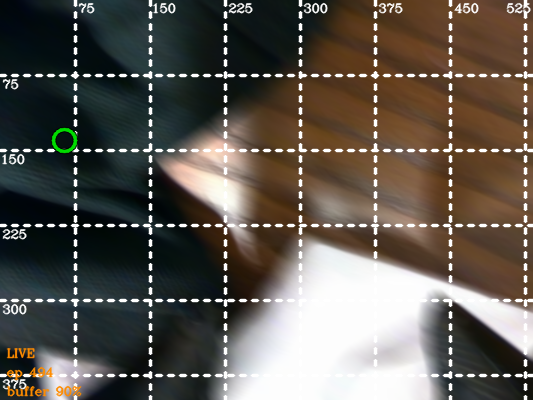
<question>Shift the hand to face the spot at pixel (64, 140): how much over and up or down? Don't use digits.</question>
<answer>left: fifty-four millimetres / up: forty-two millimetres</answer>
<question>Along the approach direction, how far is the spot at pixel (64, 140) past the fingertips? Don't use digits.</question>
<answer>seven millimetres</answer>
